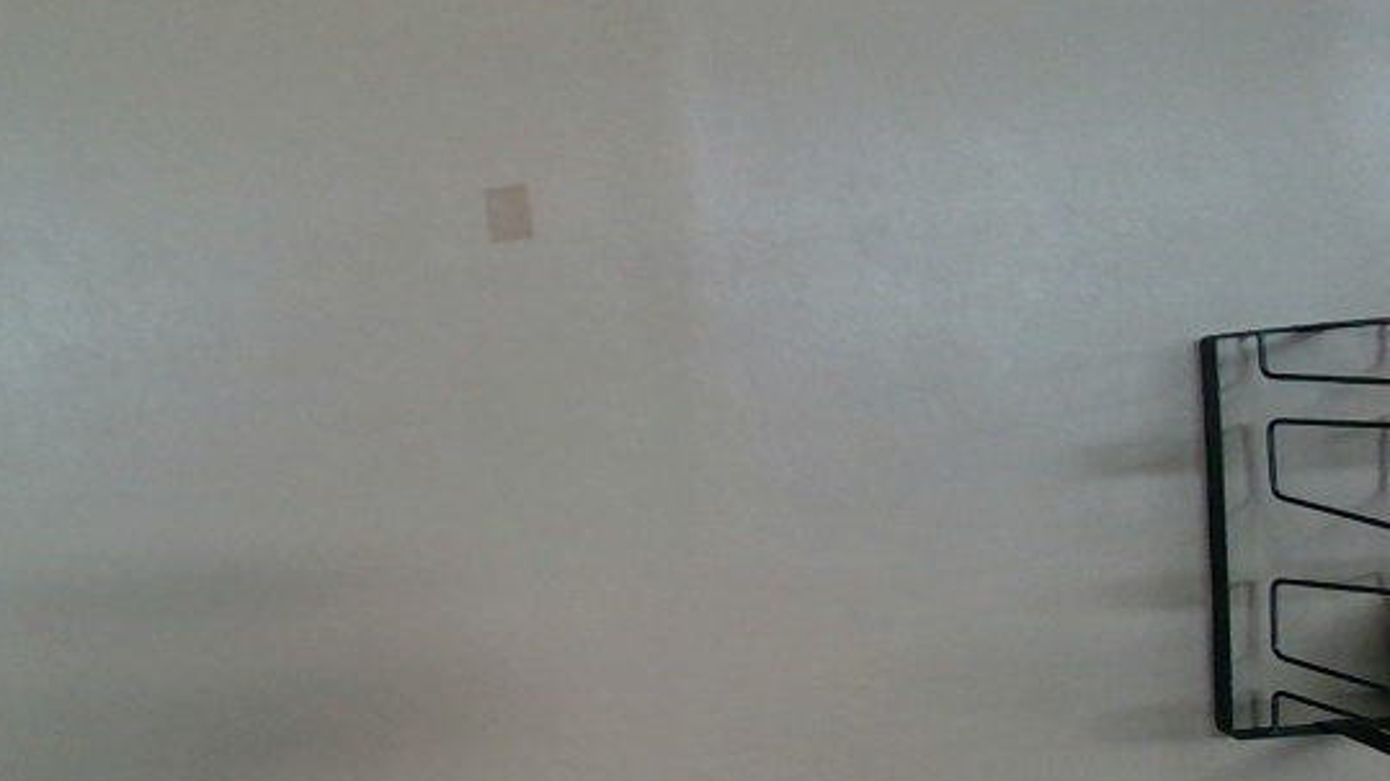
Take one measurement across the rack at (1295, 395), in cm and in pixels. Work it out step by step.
Real size ≈ 22.8 cm
Edges: (1294, 328), (1294, 735)
Size in pixels = 735 - 328 = 407 px
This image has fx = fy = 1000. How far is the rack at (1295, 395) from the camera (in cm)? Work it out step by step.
Depth = focal length × real size / size in pixels = 1000 × 22.8 / 407 = 56.0 cm
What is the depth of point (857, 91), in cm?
53.9
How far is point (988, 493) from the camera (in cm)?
55.2
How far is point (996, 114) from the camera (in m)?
0.54
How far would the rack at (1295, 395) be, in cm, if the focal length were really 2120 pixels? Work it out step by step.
Depth = focal length × real size / size in pixels = 2120 × 22.8 / 407 = 118.8 cm
